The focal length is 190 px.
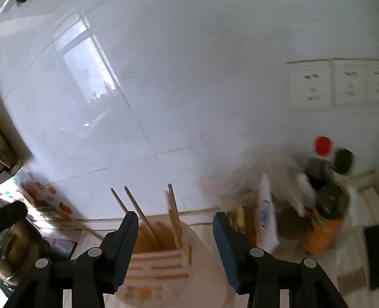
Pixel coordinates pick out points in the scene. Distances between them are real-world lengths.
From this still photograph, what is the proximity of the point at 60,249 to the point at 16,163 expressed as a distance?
1.249 ft

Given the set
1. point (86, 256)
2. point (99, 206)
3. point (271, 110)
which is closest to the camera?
point (86, 256)

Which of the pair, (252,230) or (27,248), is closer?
(252,230)

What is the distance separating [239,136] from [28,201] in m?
0.845

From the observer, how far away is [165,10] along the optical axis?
0.199m

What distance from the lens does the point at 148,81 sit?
0.268m

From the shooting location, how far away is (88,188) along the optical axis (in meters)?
0.443

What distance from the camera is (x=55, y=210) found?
0.562m

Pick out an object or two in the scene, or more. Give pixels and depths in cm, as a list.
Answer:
- white cylindrical chopstick holder (176, 275): 18.5 cm

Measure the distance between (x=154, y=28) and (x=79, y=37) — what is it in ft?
0.417

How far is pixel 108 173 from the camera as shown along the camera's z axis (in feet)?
1.307

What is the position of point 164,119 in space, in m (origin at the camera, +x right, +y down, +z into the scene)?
(-0.041, -0.058, 0.306)

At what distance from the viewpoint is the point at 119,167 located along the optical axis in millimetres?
383

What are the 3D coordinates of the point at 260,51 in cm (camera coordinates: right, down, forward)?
(10.2, -14.7, 22.4)

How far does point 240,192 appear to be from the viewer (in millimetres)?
324

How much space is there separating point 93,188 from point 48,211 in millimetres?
377

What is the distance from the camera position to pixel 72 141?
0.349 m

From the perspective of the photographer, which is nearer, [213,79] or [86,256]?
[86,256]
